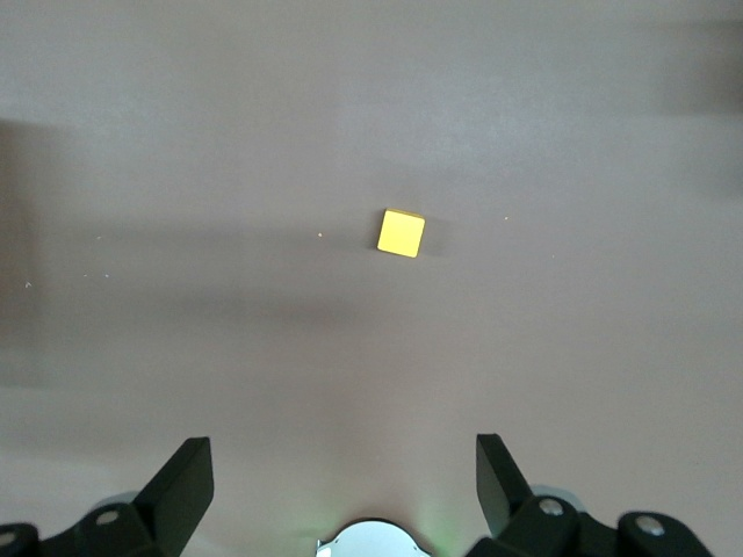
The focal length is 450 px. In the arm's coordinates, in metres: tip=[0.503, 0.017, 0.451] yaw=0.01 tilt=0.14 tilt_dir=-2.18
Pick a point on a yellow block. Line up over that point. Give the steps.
Yellow block: pixel (401, 234)
Where the gripper would land: (389, 249)
Error right in the image ≈ 0.015 m
Error up in the image ≈ 0.026 m
Image right, in the arm's axes = (cos(yaw), sin(yaw)) = (cos(0.01), sin(0.01)) = (1.000, 0.010)
Image up, in the arm's axes = (-sin(yaw), cos(yaw)) = (-0.010, 1.000)
Move = error right · image right + error up · image up = 0.015 · (1.000, 0.010) + 0.026 · (-0.010, 1.000) = (0.015, 0.026) m
Goal = tip + move = (0.503, 0.017) + (0.015, 0.026) = (0.518, 0.043) m
Length of the move = √(0.015² + 0.026²) = 0.030 m
Already lined up (within 0.02 m)? 0.030 ≥ 0.02, so no
